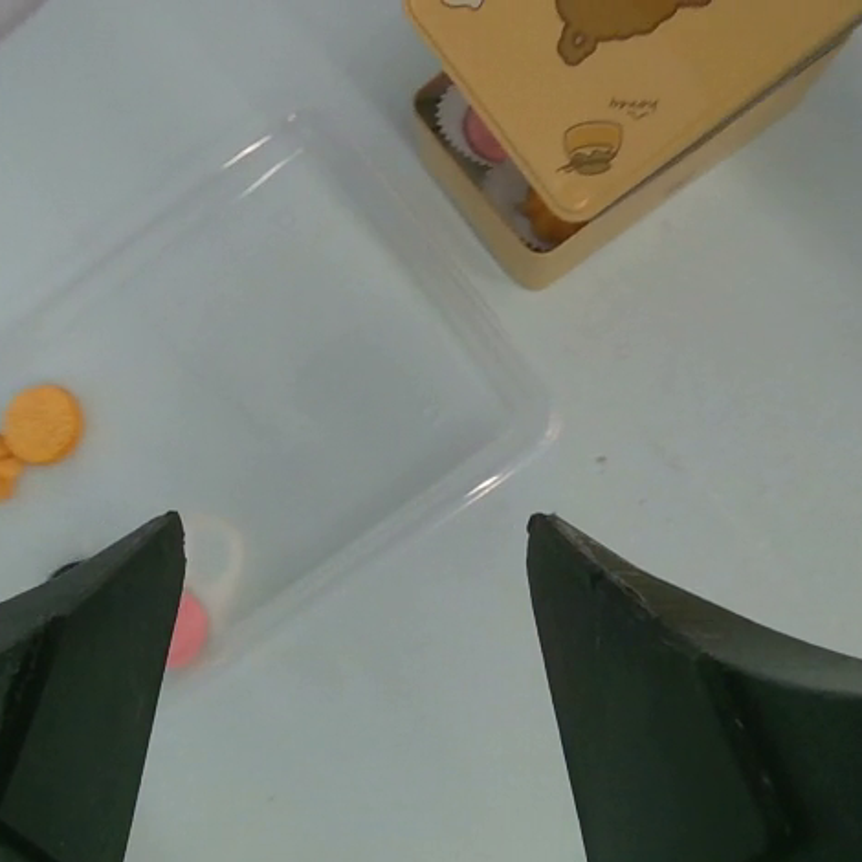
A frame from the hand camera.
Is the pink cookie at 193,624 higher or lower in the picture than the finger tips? lower
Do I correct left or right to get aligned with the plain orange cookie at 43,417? left
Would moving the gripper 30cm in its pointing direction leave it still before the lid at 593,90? no
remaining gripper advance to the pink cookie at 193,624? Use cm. 9.4
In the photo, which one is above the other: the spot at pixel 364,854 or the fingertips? the fingertips
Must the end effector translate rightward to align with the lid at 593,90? yes
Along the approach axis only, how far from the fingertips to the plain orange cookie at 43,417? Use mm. 198
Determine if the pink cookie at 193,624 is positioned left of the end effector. yes
